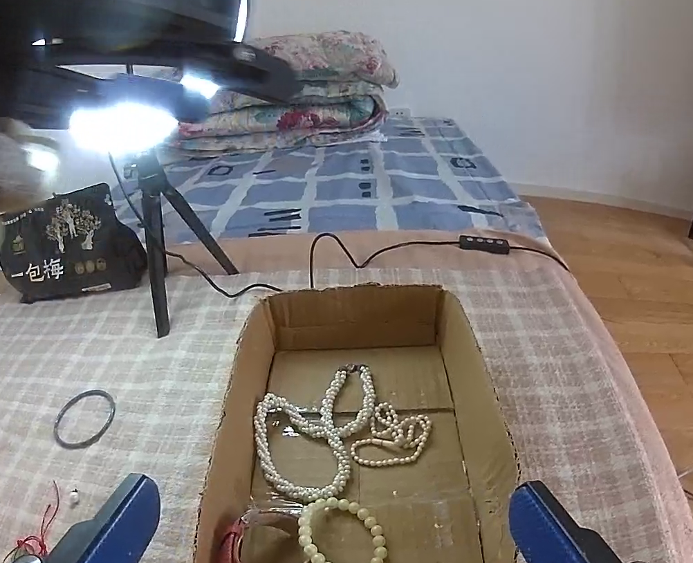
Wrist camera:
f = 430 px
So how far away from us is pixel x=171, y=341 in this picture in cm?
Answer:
42.0 centimetres.
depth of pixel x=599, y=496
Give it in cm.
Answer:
23.9 centimetres.
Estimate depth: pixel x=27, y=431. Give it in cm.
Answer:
31.6 centimetres.
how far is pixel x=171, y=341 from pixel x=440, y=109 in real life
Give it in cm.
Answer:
141.4 centimetres.
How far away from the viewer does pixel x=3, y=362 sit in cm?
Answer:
40.7 centimetres.
